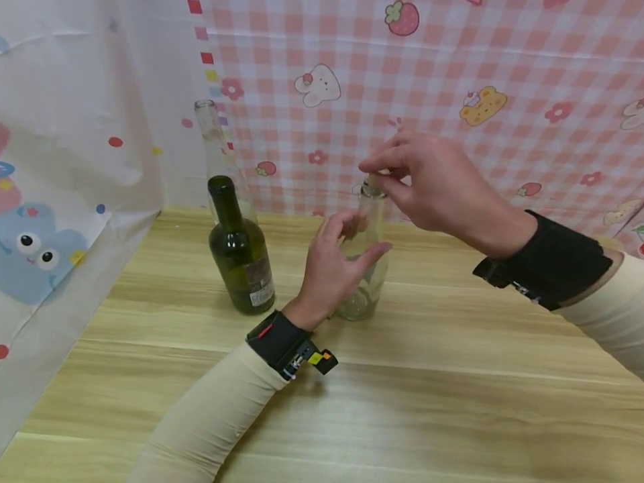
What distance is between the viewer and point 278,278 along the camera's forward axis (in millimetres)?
638

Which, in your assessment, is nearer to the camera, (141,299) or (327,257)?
(327,257)

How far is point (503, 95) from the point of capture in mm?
503

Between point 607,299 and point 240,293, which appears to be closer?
point 607,299

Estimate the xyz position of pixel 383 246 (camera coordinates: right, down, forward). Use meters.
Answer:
(0.078, 0.008, 0.426)

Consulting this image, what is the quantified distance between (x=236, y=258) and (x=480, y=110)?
452 mm

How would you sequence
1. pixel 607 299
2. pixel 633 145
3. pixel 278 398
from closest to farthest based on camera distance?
pixel 607 299 < pixel 278 398 < pixel 633 145

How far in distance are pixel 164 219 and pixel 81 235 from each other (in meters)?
0.196

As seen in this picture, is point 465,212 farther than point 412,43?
No

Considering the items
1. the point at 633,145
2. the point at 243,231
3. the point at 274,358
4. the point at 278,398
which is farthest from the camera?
the point at 633,145

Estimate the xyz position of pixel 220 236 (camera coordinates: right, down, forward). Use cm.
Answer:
(-13.2, -0.7, 44.3)

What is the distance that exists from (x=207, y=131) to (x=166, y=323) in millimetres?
351

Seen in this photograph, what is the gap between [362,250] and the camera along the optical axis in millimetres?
440

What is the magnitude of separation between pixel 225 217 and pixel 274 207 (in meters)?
0.339

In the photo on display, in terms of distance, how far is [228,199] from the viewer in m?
0.400

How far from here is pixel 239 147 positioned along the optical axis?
624mm

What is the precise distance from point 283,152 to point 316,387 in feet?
1.470

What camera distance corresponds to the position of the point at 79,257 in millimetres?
542

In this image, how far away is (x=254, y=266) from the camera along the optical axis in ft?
1.559

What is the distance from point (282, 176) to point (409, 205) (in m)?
0.428

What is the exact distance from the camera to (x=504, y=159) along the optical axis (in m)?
0.590

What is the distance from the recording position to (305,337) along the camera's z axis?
0.405 metres

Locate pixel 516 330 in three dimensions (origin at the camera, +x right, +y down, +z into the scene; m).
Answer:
(0.323, 0.165, 0.546)
